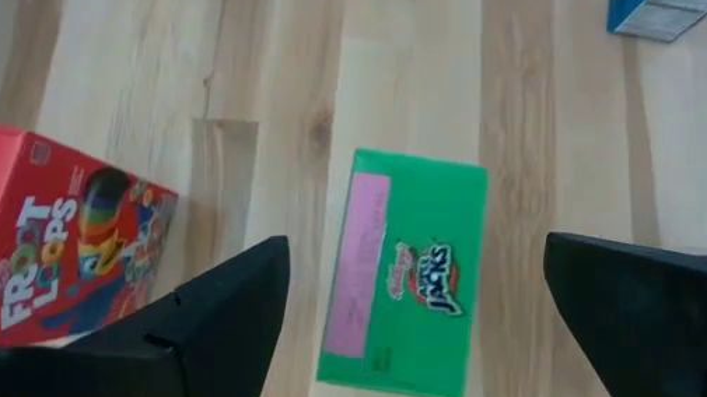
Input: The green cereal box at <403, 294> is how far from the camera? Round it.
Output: It's about 13 cm away.
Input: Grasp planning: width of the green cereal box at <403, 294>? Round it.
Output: My estimate is 4 cm.
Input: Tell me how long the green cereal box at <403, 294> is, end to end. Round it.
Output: close to 7 cm
